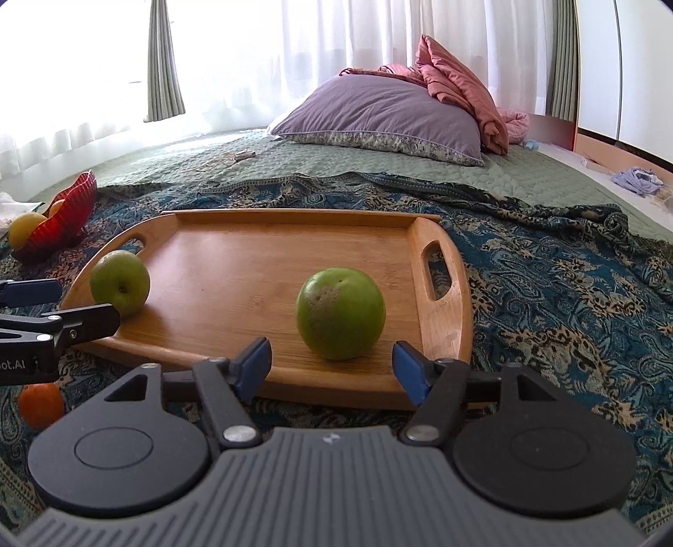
Looking at this image, is the green fruit located at (x=340, y=304) placed to the right or the left of the wooden tray located at (x=227, y=272)?
Answer: right
Hey, quick question: would the green fruit located at (x=340, y=304) be narrow enough for the gripper if the fingers open to 25 mm? True or false?
Answer: false
From where the camera sits, is the green fruit located at (x=340, y=304) farther or closer than the wooden tray located at (x=227, y=272)?
Answer: closer
Which is true of the wooden tray located at (x=227, y=272) compared with the purple pillow located at (x=361, y=111): it is farther from the camera, or it is closer to the camera?
Answer: closer
